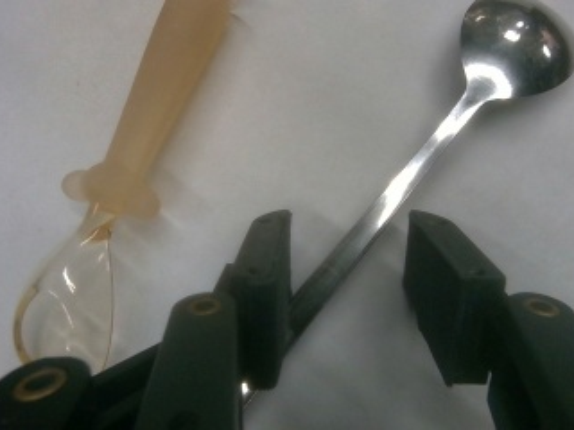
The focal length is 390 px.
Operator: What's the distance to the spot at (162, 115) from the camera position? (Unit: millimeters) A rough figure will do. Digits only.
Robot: 116
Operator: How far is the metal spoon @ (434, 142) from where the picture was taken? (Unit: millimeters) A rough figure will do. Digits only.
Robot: 116
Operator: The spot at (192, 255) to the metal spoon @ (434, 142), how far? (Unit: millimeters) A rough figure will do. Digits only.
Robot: 80
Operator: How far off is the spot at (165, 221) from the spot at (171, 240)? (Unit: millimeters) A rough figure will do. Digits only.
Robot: 6
